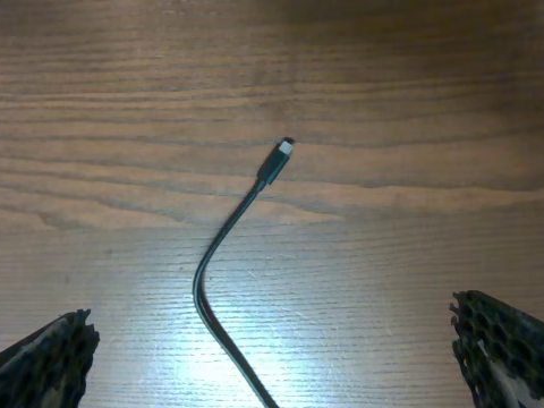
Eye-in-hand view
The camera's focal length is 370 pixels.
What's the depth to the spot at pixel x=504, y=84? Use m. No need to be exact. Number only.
0.23
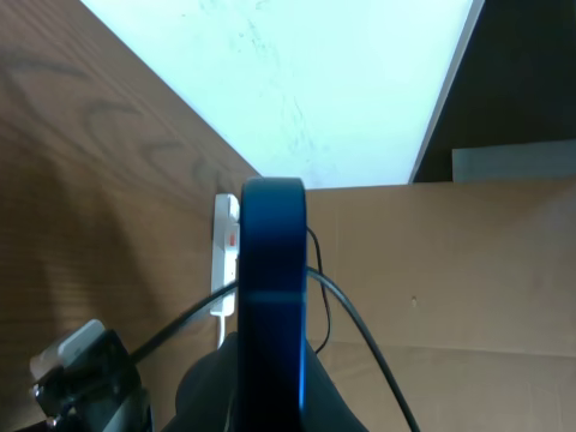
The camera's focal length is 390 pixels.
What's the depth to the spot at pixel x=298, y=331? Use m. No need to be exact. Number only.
0.07
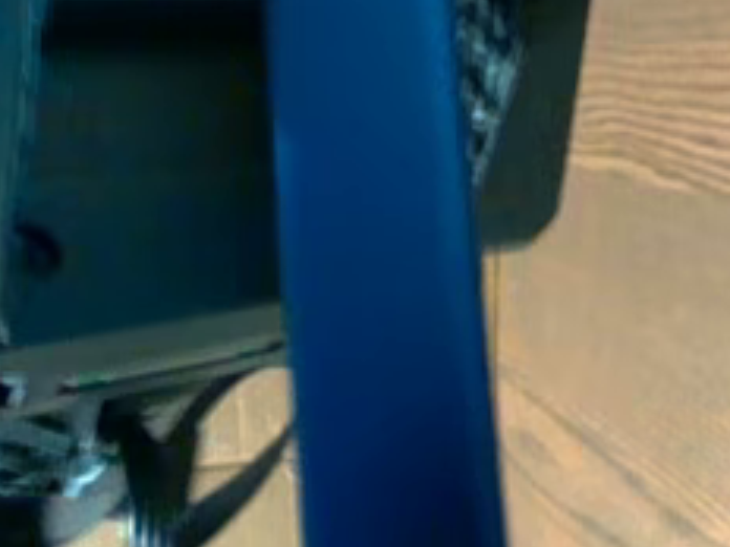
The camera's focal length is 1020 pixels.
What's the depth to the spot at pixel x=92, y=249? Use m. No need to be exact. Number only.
0.12
